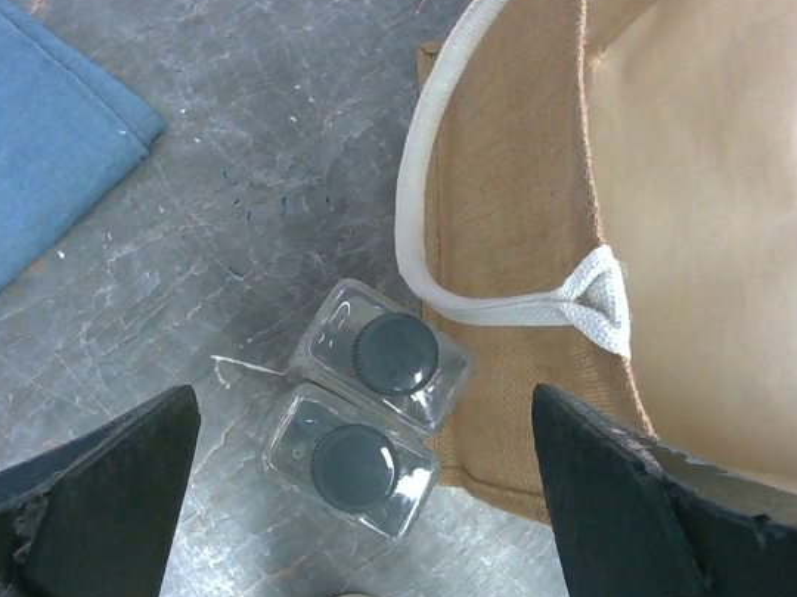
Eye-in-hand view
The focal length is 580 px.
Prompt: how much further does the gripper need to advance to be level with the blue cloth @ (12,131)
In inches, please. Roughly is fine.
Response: approx. 10 inches

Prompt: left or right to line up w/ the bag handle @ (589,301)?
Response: right

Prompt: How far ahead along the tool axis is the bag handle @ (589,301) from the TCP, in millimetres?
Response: approx. 46 millimetres

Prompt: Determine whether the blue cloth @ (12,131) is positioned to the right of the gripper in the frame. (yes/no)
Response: no

